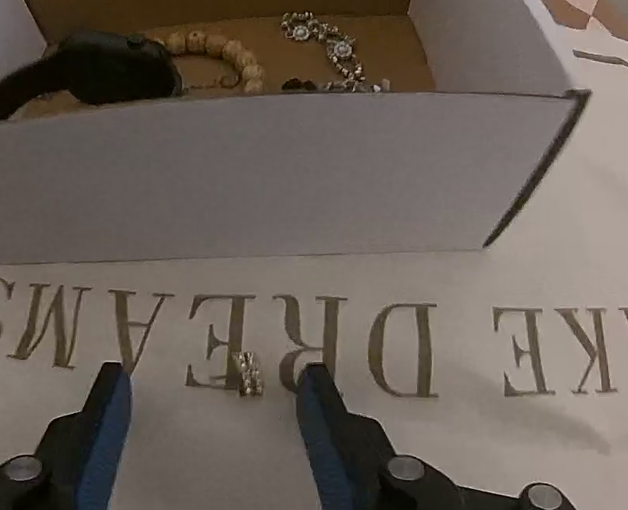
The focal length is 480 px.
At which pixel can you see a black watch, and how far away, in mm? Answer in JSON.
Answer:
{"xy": [107, 75], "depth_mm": 145}

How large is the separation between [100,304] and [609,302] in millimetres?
169

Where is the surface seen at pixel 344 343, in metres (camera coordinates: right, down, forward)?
(0.009, 0.025, 0.135)

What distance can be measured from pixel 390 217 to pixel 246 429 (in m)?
0.068

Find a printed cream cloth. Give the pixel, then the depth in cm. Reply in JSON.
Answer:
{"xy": [529, 465], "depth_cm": 12.1}

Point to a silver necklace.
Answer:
(330, 44)

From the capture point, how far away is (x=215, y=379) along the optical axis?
0.425ft

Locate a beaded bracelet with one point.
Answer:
(228,55)

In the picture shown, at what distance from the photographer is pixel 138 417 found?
0.124 metres

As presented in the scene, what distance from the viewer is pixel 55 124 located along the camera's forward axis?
0.266 ft

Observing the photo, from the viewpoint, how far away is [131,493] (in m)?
0.114

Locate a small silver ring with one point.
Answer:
(249, 373)

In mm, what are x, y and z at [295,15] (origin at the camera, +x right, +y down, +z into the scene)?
(-4, -103, 191)

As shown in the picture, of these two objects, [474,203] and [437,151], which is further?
[474,203]

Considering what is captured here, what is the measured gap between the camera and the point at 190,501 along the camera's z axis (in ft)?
0.376

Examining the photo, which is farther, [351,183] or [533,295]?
[533,295]

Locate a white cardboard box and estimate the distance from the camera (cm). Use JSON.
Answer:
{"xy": [216, 176], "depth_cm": 10.3}

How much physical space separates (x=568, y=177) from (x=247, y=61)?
0.129 meters

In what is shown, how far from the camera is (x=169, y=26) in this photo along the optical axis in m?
0.190

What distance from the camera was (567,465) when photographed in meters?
0.121

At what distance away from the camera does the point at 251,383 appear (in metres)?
0.129

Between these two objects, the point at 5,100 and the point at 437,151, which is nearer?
the point at 437,151

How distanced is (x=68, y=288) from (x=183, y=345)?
0.143ft
